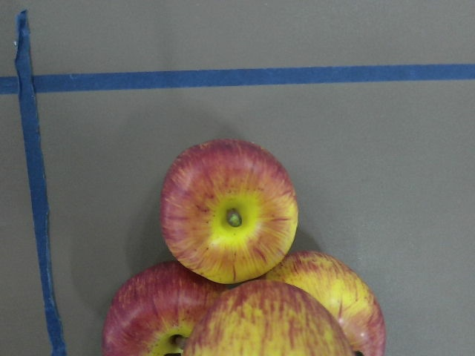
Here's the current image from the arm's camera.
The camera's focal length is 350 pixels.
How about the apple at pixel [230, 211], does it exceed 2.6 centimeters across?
Yes

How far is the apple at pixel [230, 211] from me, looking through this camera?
Approx. 15.6 centimeters

